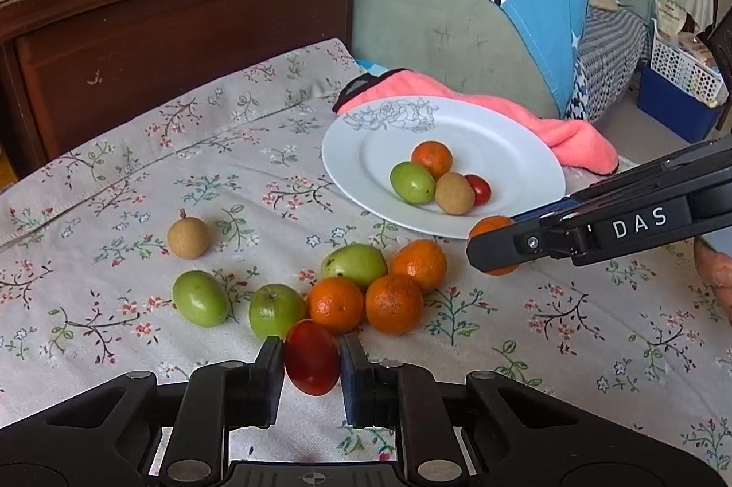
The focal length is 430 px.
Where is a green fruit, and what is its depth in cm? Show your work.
Pixel: (198, 295)
Endpoints: (181, 275), (220, 323)
Size in pixels = √((220 − 181)² + (323 − 275)²) = 62 px
Real size ≈ 3.4 cm
Depth = focal length × real size ÷ size in pixels = 430 × 3.4 ÷ 62 = 23.6 cm
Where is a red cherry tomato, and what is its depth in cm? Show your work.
Pixel: (310, 352)
Endpoints: (312, 320), (312, 395)
Size in pixels = 395 − 320 = 75 px
Real size ≈ 2.6 cm
Depth = focal length × real size ÷ size in pixels = 430 × 2.6 ÷ 75 = 14.9 cm
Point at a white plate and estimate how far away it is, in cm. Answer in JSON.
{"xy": [377, 135], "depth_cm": 36.6}
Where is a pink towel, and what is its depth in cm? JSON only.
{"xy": [574, 142], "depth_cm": 35.0}
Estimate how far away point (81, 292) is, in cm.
24.2
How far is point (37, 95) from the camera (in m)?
0.297
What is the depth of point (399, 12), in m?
0.513
